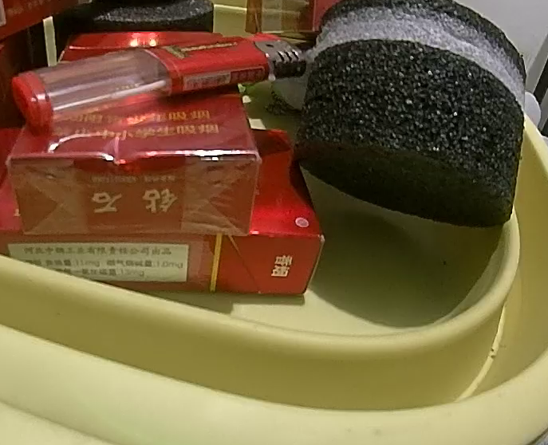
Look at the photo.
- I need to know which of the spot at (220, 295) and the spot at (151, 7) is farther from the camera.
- the spot at (151, 7)
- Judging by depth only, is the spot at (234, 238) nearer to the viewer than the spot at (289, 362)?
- no
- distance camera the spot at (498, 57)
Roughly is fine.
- about 11 cm
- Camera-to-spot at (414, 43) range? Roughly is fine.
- about 11 cm
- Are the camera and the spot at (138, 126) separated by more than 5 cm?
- yes
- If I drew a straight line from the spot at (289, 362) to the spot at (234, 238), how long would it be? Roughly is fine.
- about 4 cm
